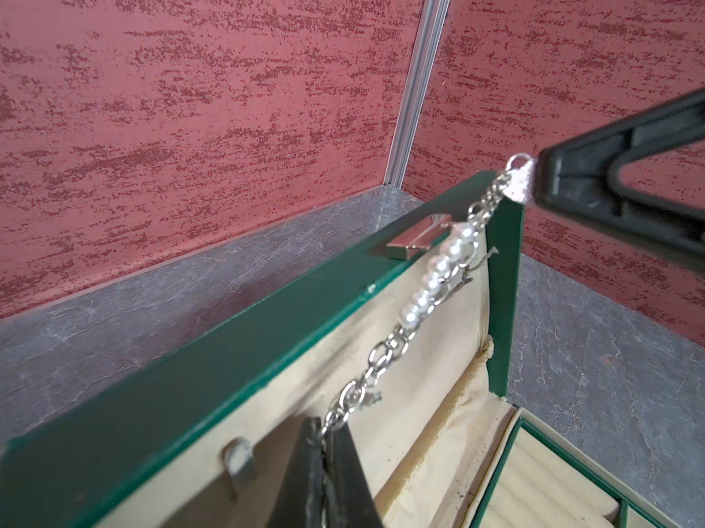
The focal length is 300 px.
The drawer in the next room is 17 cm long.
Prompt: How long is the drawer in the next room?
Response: The drawer in the next room is 17 cm long.

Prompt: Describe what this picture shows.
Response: A chain with pearl-like beads is stretched between dark gripper jaws over an open green box with a cream lining, with reddish walls behind it.

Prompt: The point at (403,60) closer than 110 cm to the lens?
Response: yep

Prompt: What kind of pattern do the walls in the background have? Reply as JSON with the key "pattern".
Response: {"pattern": "mottled, with darker streaky patches"}

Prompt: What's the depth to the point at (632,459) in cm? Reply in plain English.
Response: It's about 30.1 cm away.

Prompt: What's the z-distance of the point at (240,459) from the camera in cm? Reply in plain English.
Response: The depth is 7.9 cm.

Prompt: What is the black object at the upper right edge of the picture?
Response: It is a black gripper finger with an elongated opening in it.

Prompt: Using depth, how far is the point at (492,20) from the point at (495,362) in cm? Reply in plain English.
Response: Around 55.0 cm.

